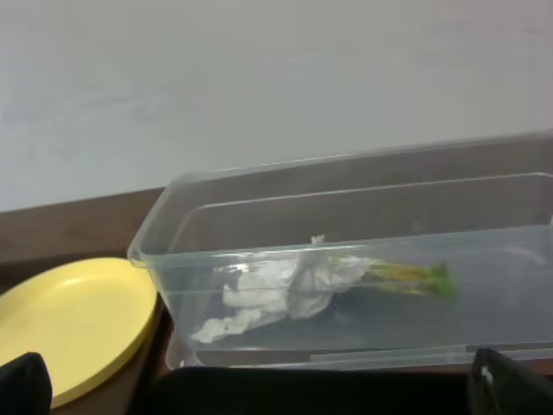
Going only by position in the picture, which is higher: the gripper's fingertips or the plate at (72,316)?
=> In the picture, the plate at (72,316) appears higher than the gripper's fingertips.
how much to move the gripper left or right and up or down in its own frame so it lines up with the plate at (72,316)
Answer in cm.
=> You'd move 17.1cm left and 16.8cm down.
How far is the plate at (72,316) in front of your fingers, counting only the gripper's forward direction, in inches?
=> 10.3in in the pointing direction.
